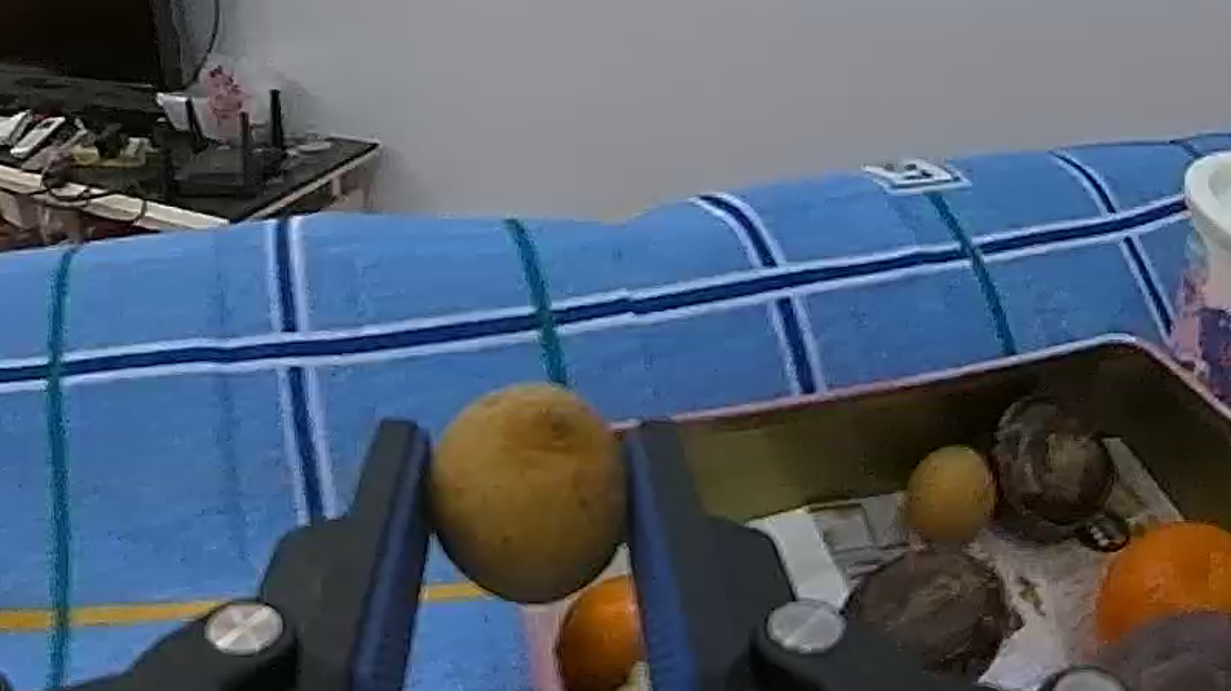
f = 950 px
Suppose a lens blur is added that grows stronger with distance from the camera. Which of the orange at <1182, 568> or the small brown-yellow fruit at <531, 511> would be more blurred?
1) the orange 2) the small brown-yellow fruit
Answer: 1
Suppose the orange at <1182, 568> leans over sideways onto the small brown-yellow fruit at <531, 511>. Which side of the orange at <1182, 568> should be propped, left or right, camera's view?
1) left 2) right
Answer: 1
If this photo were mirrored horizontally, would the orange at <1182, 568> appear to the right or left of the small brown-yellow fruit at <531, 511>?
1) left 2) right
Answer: 1
